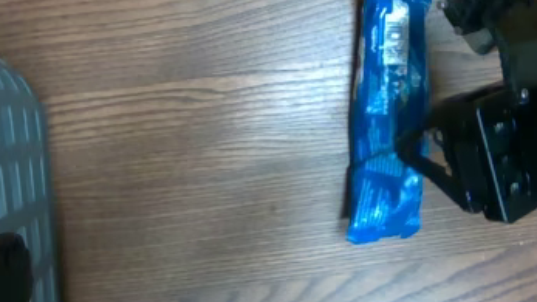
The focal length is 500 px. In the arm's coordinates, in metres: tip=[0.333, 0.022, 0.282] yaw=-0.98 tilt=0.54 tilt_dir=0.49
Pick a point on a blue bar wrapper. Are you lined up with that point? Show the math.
Blue bar wrapper: pixel (390, 93)
Where the gripper would land: (263, 159)
Gap right in the picture ≈ 0.092 m
Gap up in the picture ≈ 0.050 m
Picture right, in the arm's axes = (cos(yaw), sin(yaw)) = (cos(-0.98), sin(-0.98)) = (0.557, -0.830)
Picture up, in the arm's axes = (-sin(yaw), cos(yaw)) = (0.830, 0.557)
Move = gap right · picture right + gap up · picture up = 0.092 · (0.557, -0.830) + 0.050 · (0.830, 0.557) = (0.093, -0.049) m
Target = tip + move = (0.333, 0.022) + (0.093, -0.049) = (0.426, -0.027) m
Length of the move = √(0.093² + (-0.049)²) = 0.105 m
Lined up (within 0.02 m)? 0.105 ≥ 0.02, so no
